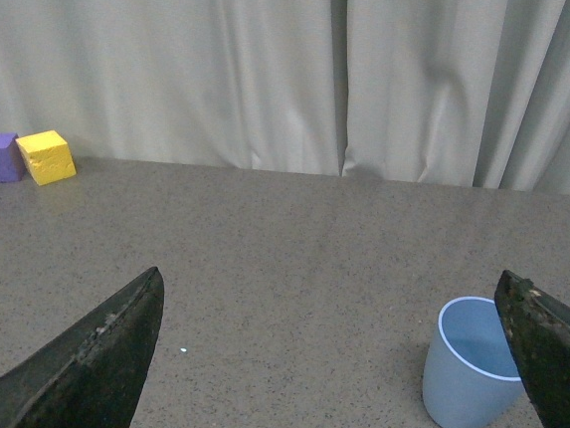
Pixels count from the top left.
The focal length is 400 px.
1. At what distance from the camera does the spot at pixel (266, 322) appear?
around 428 millimeters
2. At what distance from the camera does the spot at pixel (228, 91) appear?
around 645 millimeters
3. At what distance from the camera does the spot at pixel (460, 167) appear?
around 676 millimeters
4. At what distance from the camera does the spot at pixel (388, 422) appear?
around 340 millimeters
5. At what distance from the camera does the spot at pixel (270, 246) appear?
around 540 millimeters
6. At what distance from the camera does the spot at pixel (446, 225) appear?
around 603 millimeters
